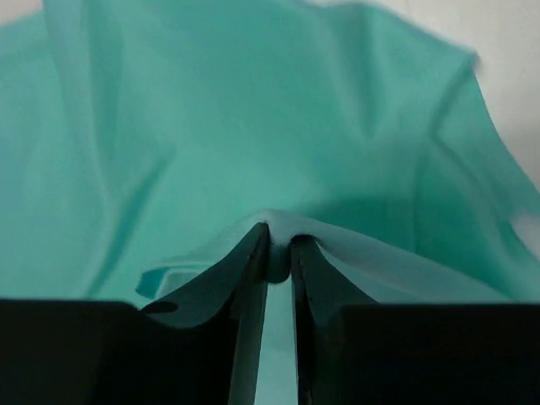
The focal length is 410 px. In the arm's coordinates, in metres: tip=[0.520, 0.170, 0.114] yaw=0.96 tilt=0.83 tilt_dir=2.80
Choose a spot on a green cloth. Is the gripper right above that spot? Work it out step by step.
Green cloth: at (223, 87)
Where the gripper would land: (331, 202)
Gap right in the picture ~ -0.065 m
Gap up in the picture ~ 0.067 m
Picture right, in the arm's axes = (cos(yaw), sin(yaw)) = (cos(0.96), sin(0.96)) = (0.574, 0.819)
Picture up, in the arm's axes = (-sin(yaw), cos(yaw)) = (-0.819, 0.574)
Move = gap right * picture right + gap up * picture up = -0.065 * (0.574, 0.819) + 0.067 * (-0.819, 0.574) = (-0.092, -0.015) m
New position = tip + move = (0.520, 0.170) + (-0.092, -0.015) = (0.428, 0.155) m
Length of the move = sqrt((-0.092)**2 + (-0.015)**2) = 0.093 m
Lined up (within 0.02 m)? 0.093 >= 0.02, so no
